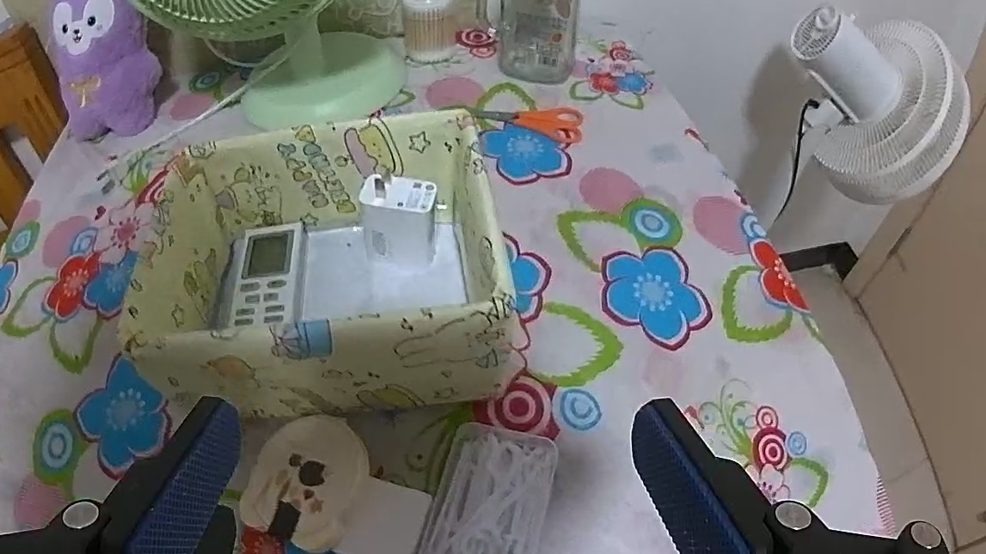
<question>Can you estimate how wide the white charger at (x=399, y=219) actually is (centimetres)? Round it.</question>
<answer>5</answer>
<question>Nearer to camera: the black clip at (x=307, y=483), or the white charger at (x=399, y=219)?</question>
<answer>black clip</answer>
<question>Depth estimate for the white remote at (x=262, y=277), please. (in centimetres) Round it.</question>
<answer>34</answer>
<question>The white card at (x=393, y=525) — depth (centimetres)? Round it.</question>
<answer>24</answer>
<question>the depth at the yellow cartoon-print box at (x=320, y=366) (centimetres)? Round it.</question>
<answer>24</answer>
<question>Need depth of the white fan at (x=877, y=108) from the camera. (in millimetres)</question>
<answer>498</answer>
